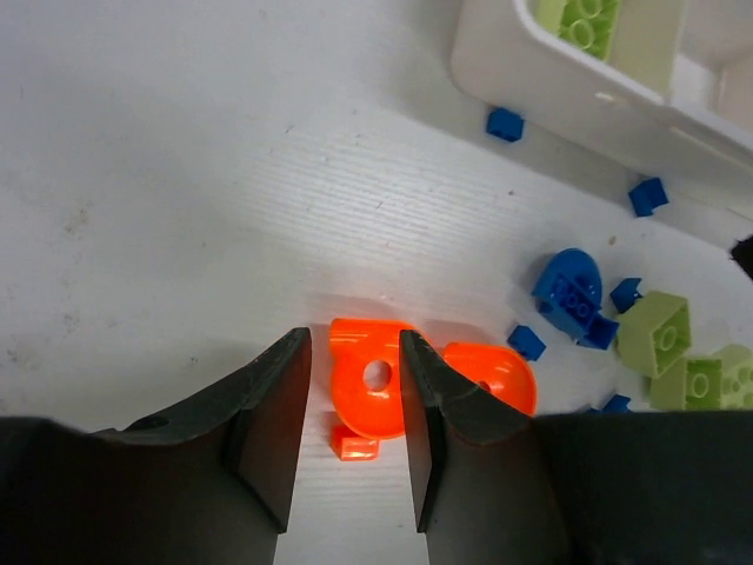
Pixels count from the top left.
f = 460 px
**Holding the gripper in place, would the blue curved lego at (568, 287) need a rightward shift to come in line with it? (yes/no)**
No.

**hey, is the orange round lego at (495, 367) to the right of the gripper right now? (yes/no)**
Yes.

**Quick check: if the gripper pushes 1.1 inches straight ahead, do the fingertips stop short of the blue curved lego at (568, 287)? (yes/no)**
Yes.

